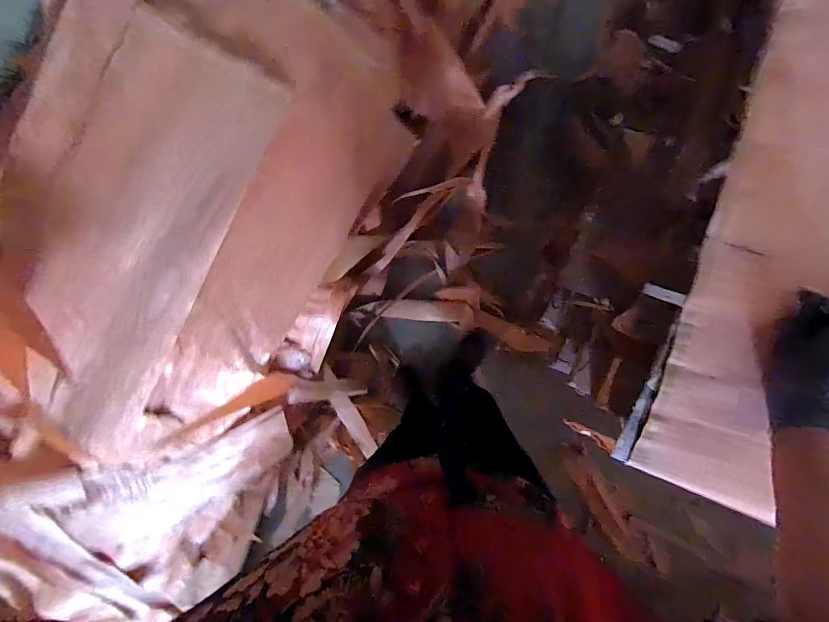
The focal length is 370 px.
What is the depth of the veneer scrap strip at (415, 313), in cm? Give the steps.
Endpoints: (363, 305), (473, 319)
True size: about 37.0 cm
Size in the image = sqrt((473 - 363)^2 + (319 - 305)^2) = 111 px
Distance from the camera = focal length * true size / size in the image = 370 * 37.0 / 111 = 123.3 cm
